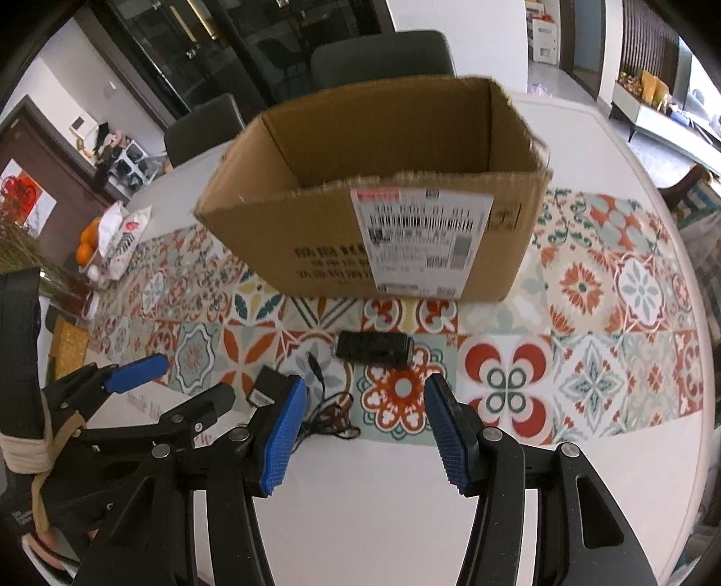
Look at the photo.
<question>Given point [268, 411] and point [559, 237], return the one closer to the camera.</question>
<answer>point [268, 411]</answer>
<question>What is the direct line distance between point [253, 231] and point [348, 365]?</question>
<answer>5.8 inches</answer>
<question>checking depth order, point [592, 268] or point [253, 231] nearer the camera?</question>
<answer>point [253, 231]</answer>
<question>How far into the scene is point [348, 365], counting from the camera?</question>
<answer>10.1 inches</answer>
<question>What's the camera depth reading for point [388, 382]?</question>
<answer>9.5 inches</answer>
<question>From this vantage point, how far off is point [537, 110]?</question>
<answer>13.1 inches</answer>
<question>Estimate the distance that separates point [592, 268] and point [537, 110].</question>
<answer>13.7 inches</answer>
